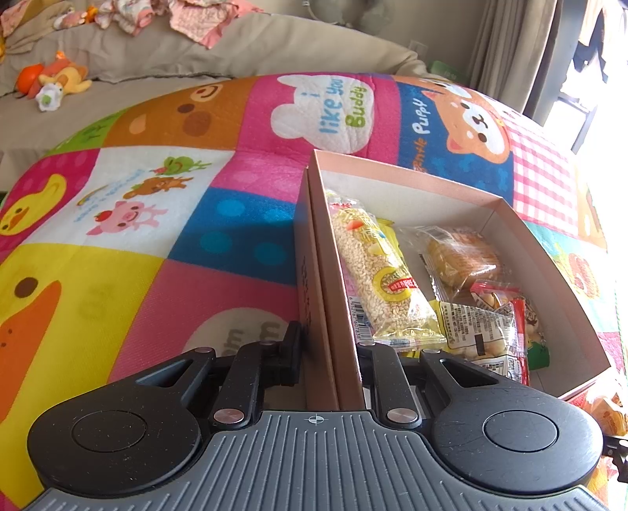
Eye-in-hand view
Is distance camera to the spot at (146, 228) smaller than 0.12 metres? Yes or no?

no

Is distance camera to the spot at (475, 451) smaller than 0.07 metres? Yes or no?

yes

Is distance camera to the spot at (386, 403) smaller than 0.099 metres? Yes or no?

yes

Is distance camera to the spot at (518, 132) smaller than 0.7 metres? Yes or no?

yes

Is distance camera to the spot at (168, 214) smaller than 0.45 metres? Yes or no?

yes

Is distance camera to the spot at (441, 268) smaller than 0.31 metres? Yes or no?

yes

